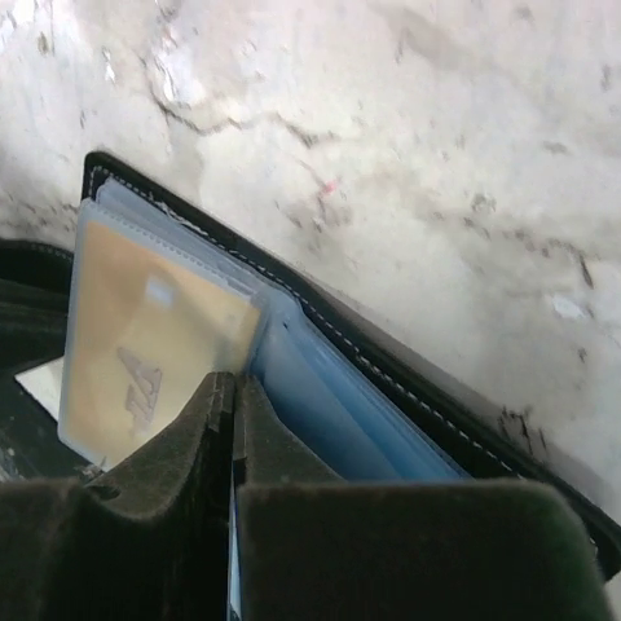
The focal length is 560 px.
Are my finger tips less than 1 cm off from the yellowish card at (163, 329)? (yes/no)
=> no
